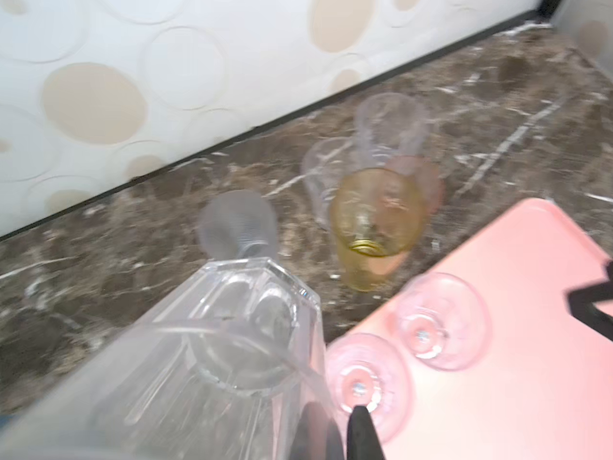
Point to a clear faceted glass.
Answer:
[183,352]

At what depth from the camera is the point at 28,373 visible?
0.391m

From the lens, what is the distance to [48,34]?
0.349 m

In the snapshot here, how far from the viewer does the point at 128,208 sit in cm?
46.9

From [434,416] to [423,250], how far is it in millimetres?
177

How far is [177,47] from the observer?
408 mm

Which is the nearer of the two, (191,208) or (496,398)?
(496,398)

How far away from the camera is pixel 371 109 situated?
50.2 centimetres

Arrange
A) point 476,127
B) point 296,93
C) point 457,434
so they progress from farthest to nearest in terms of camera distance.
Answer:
point 296,93 → point 476,127 → point 457,434

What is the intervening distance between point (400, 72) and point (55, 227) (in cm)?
54.9

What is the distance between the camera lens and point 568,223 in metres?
0.387

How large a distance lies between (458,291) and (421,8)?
41.7cm

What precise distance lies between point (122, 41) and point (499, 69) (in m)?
0.535

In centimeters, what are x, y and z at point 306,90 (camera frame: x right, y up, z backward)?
(0.3, 20.9, -53.1)

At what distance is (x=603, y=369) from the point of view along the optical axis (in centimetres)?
32.2

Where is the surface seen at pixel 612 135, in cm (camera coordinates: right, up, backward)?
(44.9, 13.0, -44.2)

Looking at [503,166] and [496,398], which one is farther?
[503,166]

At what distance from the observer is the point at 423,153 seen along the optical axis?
46.2cm
